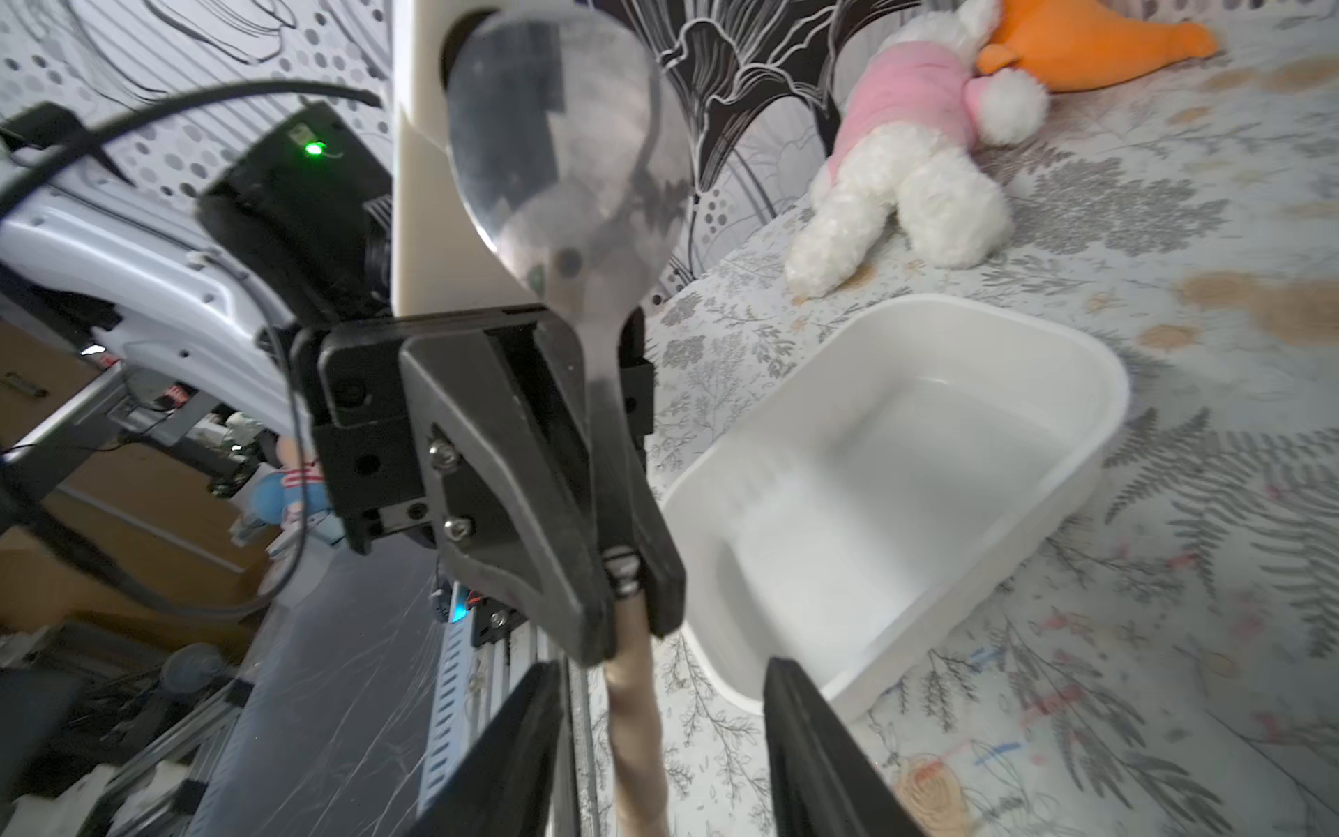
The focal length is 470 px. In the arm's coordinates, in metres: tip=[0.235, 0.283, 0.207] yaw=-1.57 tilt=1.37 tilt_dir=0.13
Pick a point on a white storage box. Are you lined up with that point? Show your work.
White storage box: pixel (899, 475)
Going straight down, the gripper lands at: (666, 686)
Offset right in the picture ~ 0.067 m
Offset up in the picture ~ 0.172 m
Picture right, in the arm's axes = (cos(yaw), sin(yaw)) = (cos(-1.57), sin(-1.57)) = (0.001, -1.000)
Picture up, in the arm's axes = (-sin(yaw), cos(yaw)) = (1.000, 0.001)
Move = offset right * picture right + offset up * picture up = 0.067 * (0.001, -1.000) + 0.172 * (1.000, 0.001) = (0.172, -0.067) m
New position = tip + move = (0.235, 0.283) + (0.172, -0.067) = (0.407, 0.216) m
Length of the move = sqrt(0.172**2 + (-0.067)**2) = 0.185 m
Lined up (within 0.02 m)? 0.185 >= 0.02, so no
